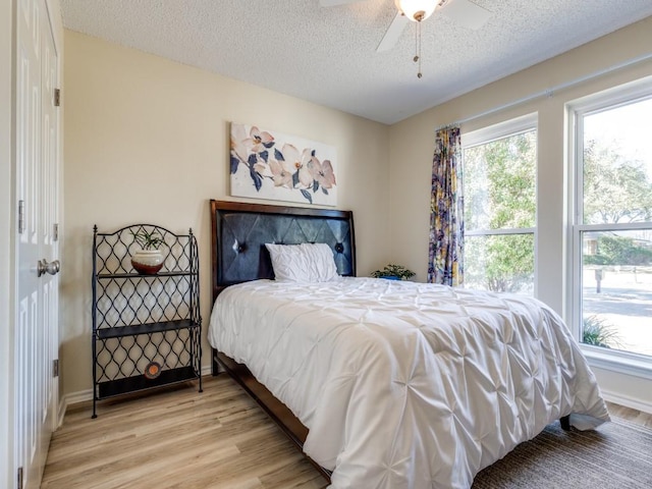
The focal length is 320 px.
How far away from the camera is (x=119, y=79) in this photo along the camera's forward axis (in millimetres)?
2502

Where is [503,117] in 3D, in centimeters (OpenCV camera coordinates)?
(167, -119, 304)

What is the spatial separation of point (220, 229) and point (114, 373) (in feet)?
4.41

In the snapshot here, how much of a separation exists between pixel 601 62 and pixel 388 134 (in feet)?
7.22

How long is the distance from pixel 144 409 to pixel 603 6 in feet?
13.4

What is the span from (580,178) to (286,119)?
8.84 feet

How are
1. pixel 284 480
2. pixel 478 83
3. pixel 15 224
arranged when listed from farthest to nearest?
pixel 478 83 → pixel 284 480 → pixel 15 224

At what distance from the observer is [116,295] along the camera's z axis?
243 centimetres

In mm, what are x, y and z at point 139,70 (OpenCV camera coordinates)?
(-1494, -1388, 2582)

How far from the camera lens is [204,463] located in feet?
5.33

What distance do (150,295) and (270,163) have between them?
159 centimetres

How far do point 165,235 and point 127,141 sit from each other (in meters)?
0.78

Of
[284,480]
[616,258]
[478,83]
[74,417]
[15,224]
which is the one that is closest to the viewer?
[15,224]

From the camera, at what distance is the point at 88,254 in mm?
2357

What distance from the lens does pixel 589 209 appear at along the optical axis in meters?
2.60

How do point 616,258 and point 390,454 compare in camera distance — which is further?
point 616,258

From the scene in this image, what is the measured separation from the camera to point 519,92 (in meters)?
2.91

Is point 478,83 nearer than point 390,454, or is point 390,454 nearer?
point 390,454

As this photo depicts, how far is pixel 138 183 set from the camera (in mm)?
2549

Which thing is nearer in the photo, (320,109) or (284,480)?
(284,480)

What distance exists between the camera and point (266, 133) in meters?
3.15

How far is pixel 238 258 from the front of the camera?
9.51 feet

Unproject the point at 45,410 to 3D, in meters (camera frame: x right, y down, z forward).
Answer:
(-1.41, 0.83, 1.62)
